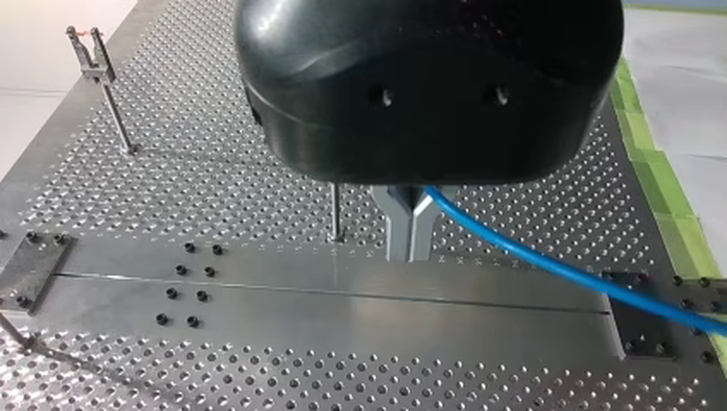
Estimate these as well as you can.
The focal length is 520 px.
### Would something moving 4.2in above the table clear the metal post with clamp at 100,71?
Nope

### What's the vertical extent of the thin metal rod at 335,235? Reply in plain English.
It's 2.6in tall.

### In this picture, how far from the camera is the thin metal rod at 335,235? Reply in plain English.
It's 23.1in away.

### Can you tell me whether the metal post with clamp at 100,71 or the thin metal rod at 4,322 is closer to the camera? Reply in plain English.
The nearer one is the thin metal rod.

